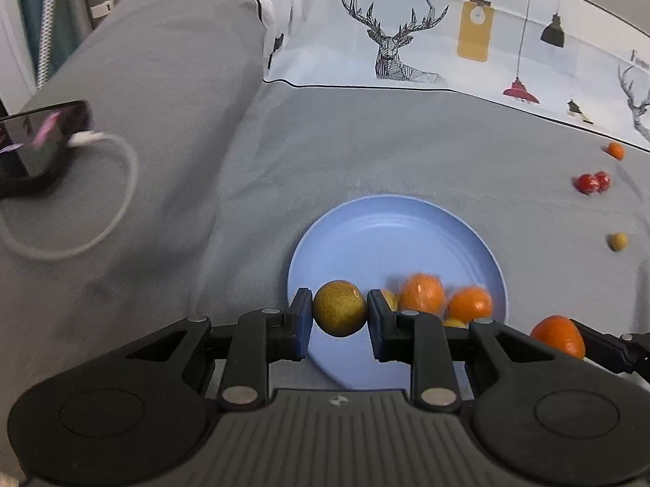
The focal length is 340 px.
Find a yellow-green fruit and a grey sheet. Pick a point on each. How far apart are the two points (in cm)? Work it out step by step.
Yellow-green fruit: pixel (340, 306), depth ≈ 12.7 cm
Grey sheet: pixel (243, 161), depth ≈ 38.1 cm
Gap in the image plane ≈ 15.1 cm
Depth gap = 38.1 − 12.7 = 25.4 cm
Total distance = √(gap in the image plane² + depth gap²) = √(15.1² + 25.4²) = 29.5 cm
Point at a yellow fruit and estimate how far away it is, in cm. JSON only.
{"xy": [617, 241], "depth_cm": 34.7}
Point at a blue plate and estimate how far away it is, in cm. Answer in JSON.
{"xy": [375, 241], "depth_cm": 32.5}
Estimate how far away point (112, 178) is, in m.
0.164
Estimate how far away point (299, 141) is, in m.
0.412
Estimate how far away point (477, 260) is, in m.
0.312
